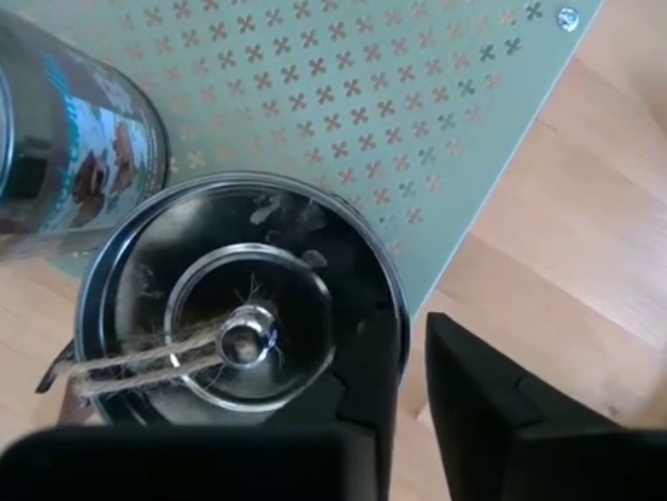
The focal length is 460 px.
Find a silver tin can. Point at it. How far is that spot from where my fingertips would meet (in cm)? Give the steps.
Where the fingertips would meet: at (417, 331), depth ≈ 10.9 cm
Silver tin can: at (44, 136), depth ≈ 11.4 cm
Forward = object depth − fingertip depth = 11.4 − 10.9 = 0.5 cm
Right of the fingertips ≈ -9.3 cm
Down from the fingertips ≈ -4.7 cm
Distance = √(forward² + right² + down²) = √(0.5² + (-9.3)² + (-4.7)²) = 10.4 cm
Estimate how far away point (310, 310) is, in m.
0.13
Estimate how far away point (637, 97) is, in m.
0.33
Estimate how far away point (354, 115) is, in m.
0.19
